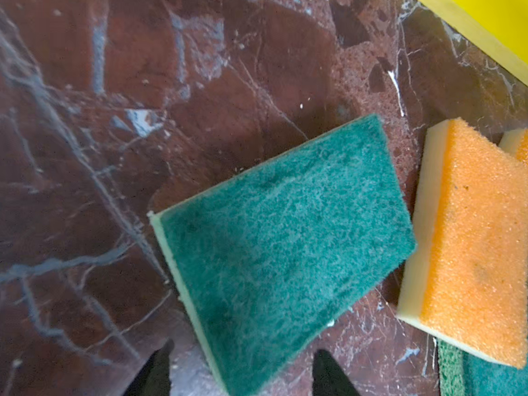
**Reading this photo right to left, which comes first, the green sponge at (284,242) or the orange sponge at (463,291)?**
The orange sponge.

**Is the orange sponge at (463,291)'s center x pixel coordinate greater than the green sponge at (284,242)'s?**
Yes.

